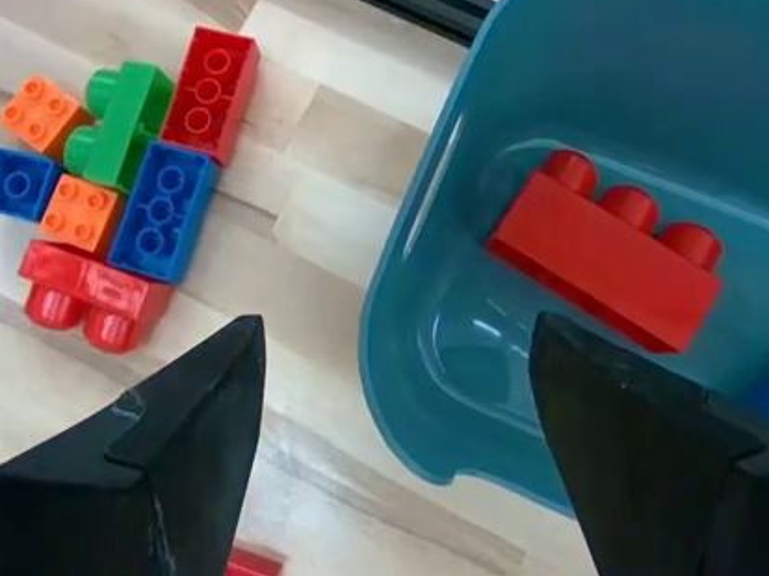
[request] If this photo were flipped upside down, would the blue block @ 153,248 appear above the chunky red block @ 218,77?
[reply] yes
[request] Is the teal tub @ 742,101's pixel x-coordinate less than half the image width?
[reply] no
